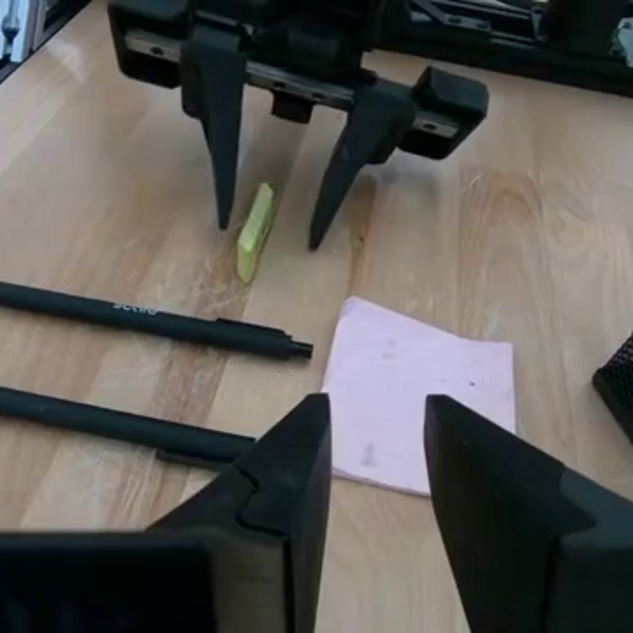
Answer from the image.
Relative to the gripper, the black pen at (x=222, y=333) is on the left.
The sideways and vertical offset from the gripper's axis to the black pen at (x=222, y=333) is 5.0cm left and 3.0cm down.
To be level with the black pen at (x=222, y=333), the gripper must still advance 11.6cm.
